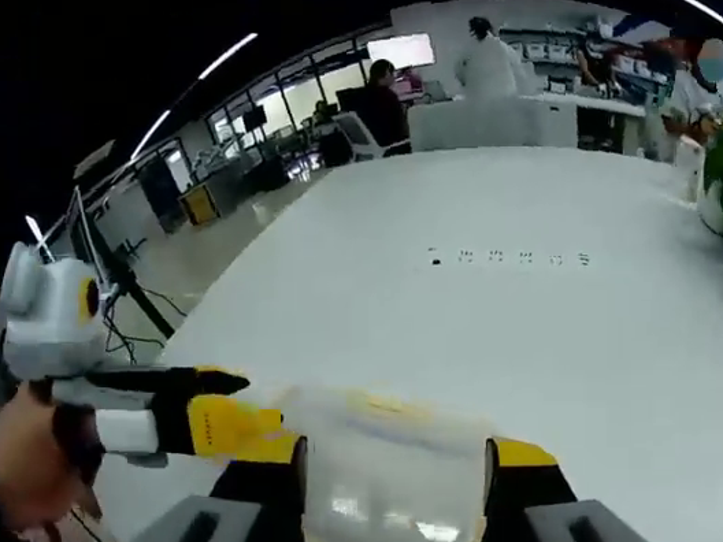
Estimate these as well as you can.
For the container at (390, 476) versus pixel (414, 110), the deeper object is pixel (414, 110).
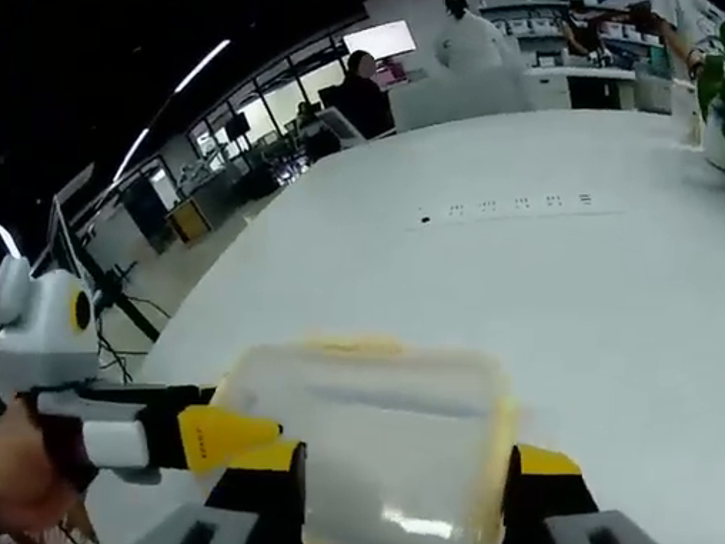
For pixel (243, 162) versus the container at (377, 429), the deeper object is pixel (243, 162).
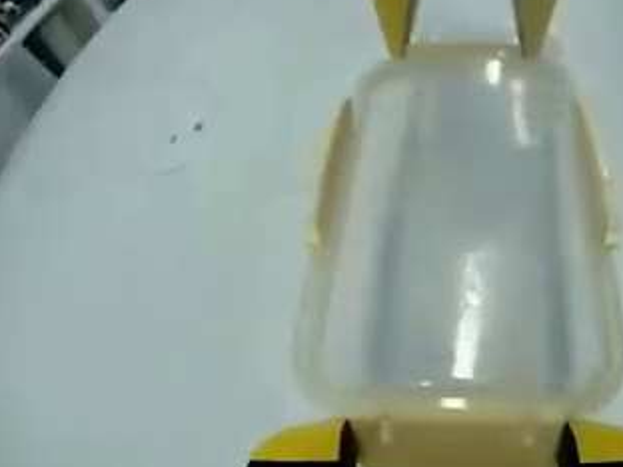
For the round white table at (104, 322) versus pixel (114, 58), the deeper object is pixel (114, 58).
